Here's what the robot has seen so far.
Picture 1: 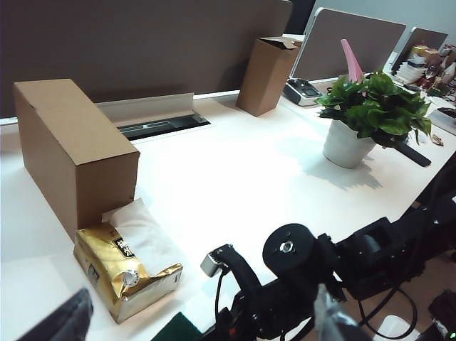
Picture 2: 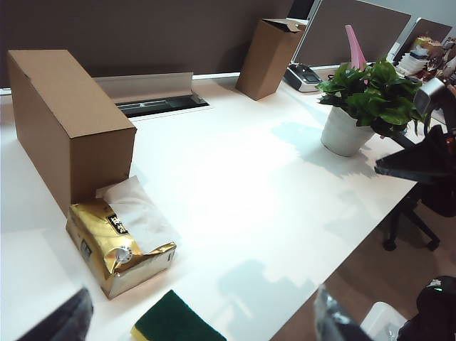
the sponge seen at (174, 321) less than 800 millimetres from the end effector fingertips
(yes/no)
yes
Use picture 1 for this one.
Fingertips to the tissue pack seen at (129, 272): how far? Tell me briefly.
Close to 379 millimetres.
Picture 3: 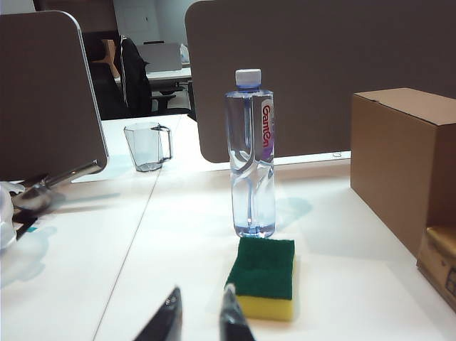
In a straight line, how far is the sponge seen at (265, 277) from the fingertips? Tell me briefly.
268 millimetres from the fingertips.
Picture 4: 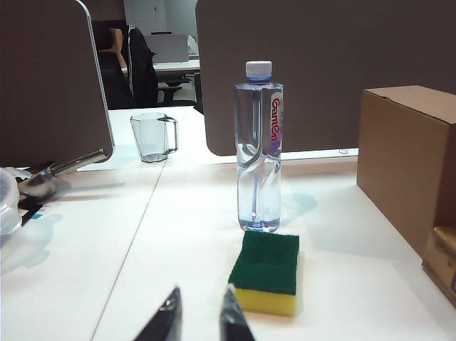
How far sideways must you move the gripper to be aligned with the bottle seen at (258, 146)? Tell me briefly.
Estimate: 37 millimetres to the right.
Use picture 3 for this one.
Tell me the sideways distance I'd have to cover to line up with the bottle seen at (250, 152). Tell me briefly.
27 millimetres to the right, approximately.
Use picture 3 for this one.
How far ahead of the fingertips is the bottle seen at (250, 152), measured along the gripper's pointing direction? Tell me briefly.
Roughly 311 millimetres ahead of the tips.
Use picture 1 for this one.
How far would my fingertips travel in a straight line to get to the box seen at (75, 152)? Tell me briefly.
395 millimetres.
